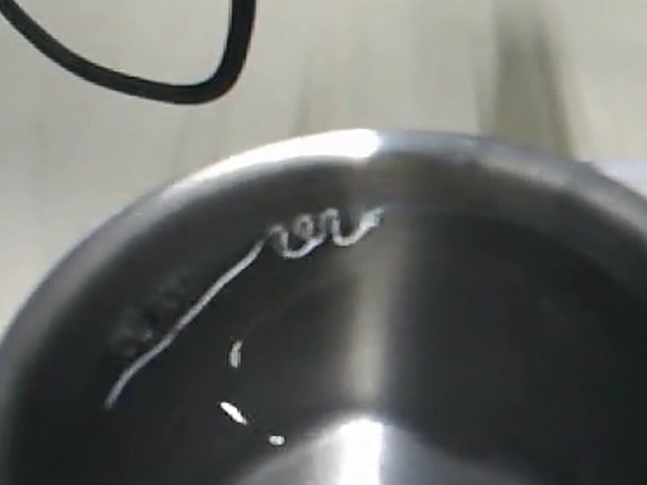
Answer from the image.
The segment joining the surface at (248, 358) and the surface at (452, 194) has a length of 3.3 cm.
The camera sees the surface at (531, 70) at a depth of 27.2 cm.
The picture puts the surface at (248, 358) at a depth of 10.7 cm.
